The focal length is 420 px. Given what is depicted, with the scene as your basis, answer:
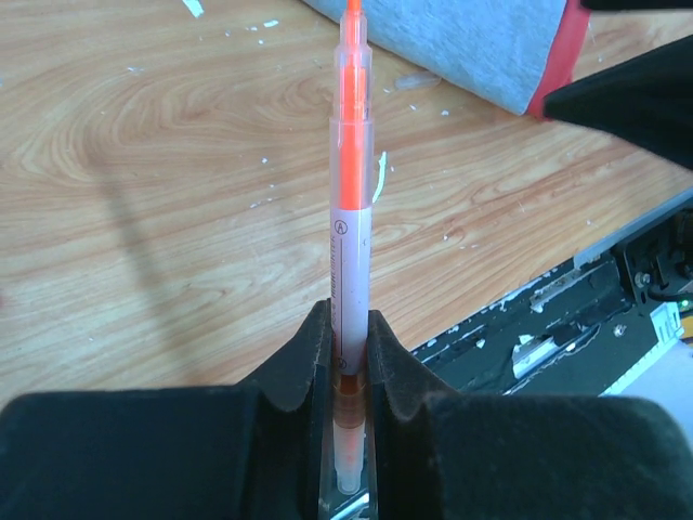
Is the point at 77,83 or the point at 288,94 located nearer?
the point at 77,83

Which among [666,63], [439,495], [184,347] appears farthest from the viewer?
[184,347]

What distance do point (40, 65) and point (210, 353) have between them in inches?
6.07

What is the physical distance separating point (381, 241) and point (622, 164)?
26.2cm

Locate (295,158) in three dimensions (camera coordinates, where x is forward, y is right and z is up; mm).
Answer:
(241, -33, 60)

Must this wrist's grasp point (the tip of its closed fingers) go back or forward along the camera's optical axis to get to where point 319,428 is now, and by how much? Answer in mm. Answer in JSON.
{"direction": "back", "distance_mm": 59}

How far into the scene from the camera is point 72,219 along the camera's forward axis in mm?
192

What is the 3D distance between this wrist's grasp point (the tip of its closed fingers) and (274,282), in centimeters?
9.4

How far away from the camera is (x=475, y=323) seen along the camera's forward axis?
0.296m

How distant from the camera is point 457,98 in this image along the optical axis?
0.295 metres

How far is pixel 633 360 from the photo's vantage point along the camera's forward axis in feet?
1.212

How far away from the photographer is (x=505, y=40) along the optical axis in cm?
27.6

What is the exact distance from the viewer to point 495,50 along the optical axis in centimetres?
27.2

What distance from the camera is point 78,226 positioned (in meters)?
0.193

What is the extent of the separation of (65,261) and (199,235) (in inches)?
2.36

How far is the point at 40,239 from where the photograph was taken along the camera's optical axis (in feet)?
0.612

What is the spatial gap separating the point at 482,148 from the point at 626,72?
15.4 cm

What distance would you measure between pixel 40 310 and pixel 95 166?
7.0cm

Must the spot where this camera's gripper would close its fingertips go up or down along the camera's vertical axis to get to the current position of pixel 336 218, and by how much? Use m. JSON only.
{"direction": "up", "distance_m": 0.029}

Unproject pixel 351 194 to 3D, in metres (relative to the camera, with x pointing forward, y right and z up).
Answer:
(0.094, 0.000, 0.015)

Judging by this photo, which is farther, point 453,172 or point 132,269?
point 453,172

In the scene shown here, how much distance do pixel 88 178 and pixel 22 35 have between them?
0.218ft

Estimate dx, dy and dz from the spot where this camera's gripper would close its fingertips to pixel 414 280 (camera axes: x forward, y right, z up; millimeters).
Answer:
(124, 40, 8)

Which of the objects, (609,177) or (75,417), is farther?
(609,177)

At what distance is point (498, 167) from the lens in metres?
0.310

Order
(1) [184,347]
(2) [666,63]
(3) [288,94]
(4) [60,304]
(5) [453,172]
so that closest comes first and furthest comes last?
(2) [666,63], (4) [60,304], (1) [184,347], (3) [288,94], (5) [453,172]

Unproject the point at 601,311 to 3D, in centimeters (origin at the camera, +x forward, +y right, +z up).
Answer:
(35.5, 21.0, -4.0)
